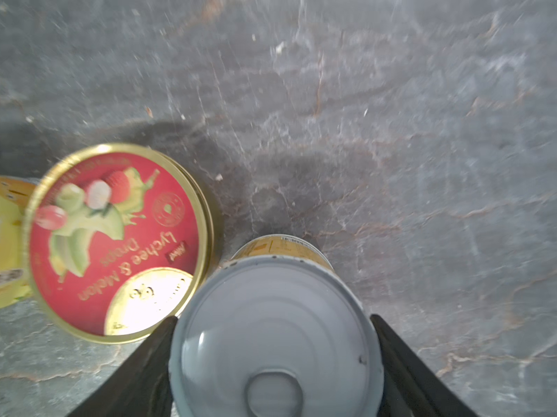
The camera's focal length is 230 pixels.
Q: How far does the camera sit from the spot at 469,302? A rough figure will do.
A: ~16 cm
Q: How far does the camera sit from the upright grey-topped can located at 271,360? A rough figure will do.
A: ~8 cm
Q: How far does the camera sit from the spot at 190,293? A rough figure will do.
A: ~12 cm
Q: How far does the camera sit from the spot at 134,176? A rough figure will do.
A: ~12 cm
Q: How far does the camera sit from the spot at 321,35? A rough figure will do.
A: ~16 cm
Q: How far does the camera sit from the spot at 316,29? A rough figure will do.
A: ~16 cm
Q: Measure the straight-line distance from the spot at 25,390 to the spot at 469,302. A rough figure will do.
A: ~31 cm
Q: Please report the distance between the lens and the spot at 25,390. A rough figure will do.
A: ~16 cm
